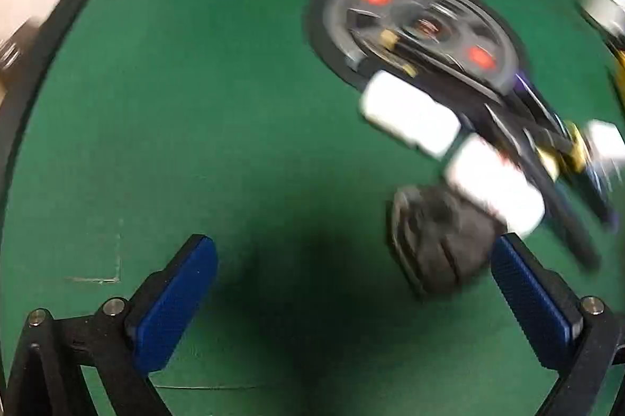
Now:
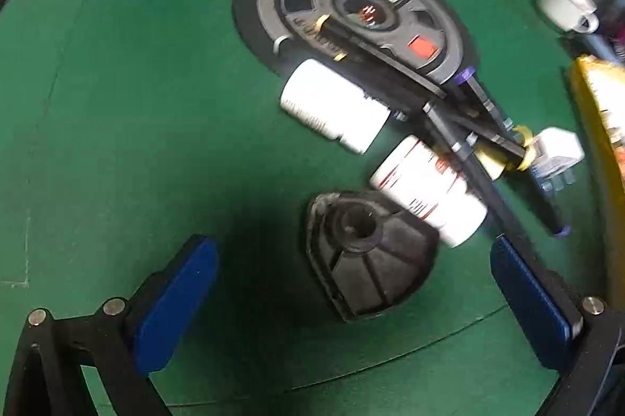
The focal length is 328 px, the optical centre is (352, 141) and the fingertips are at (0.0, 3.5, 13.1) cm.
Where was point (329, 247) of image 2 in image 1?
[415, 237]
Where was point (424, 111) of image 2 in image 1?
[488, 116]
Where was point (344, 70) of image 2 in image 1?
[414, 80]
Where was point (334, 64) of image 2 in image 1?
[404, 76]
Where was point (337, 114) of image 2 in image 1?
[411, 121]
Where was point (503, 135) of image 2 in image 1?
[558, 136]
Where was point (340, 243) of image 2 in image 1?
[423, 232]
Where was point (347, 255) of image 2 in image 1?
[429, 243]
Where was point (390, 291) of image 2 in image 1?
[463, 278]
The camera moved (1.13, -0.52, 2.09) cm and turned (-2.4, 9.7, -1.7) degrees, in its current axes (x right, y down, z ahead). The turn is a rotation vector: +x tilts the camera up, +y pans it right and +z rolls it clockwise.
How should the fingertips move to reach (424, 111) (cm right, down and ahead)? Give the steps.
In image 1: (488, 116)
Lens distortion: small
With the camera's turn undone = (488, 116) rotated by (2.4, -9.7, 1.7) degrees = (428, 107)
Shift in x = 428 − 424 = 4 px, too small to triangulate
Depth ≈ 17.7 cm
Right of the camera = (x − centre x) × depth ÷ focal length = (424 − 352) × 17.7 ÷ 328 = 3.9 cm
Down from the camera = (y − centre y) × depth ÷ focal length = (111 − 141) × 17.7 ÷ 328 = -1.6 cm
From the fingertips = (right, down, depth) − fingertips = (3.9, -1.6, 17.7) − (0.0, 3.5, 13.1) = (3.9, -5.1, 4.6) cm
Between the fingers? no
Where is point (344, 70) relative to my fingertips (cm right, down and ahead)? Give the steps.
In image 1: (414, 80)
Lens distortion: too large to triangulate
Depth ≈ 20.4 cm
Right of the camera = (x − centre x) × depth ÷ focal length = (344 − 352) × 20.4 ÷ 328 = -0.5 cm
Down from the camera = (y − centre y) × depth ÷ focal length = (70 − 141) × 20.4 ÷ 328 = -4.4 cm
From the fingertips = (right, down, depth) − fingertips = (-0.5, -4.4, 20.4) − (0.0, 3.5, 13.1) = (-0.5, -7.9, 7.3) cm
Between the fingers? no
